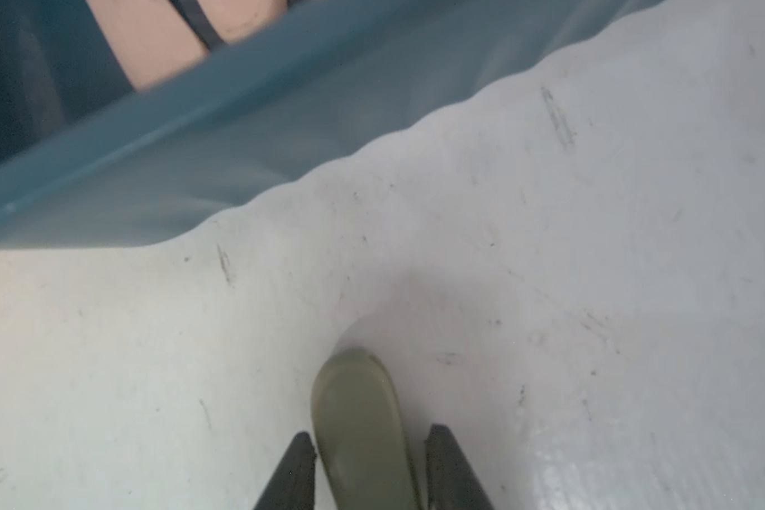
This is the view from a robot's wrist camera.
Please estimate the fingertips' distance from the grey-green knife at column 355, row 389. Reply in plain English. Right now, the grey-green knife at column 355, row 389 is 0.016 m from the gripper tips.
